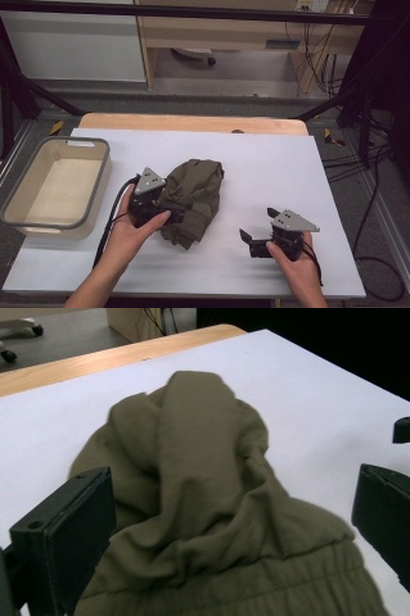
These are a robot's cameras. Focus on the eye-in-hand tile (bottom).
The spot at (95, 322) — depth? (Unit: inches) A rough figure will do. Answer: 77 in
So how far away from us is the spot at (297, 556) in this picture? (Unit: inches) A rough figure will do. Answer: 5 in
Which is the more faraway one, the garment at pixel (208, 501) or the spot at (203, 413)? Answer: the spot at (203, 413)
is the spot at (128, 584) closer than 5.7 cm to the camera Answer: no
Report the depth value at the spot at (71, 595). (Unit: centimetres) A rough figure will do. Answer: 7 cm
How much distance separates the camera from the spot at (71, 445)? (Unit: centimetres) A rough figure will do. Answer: 28 cm
